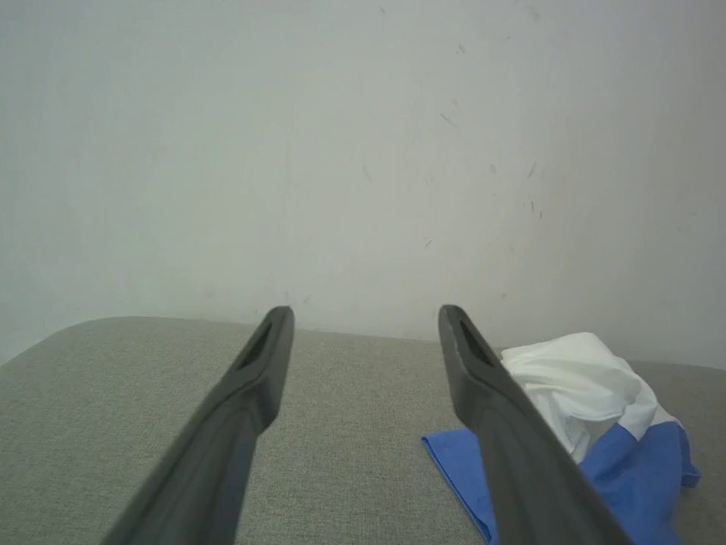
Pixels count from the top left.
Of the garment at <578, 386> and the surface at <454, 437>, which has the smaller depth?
the garment at <578, 386>
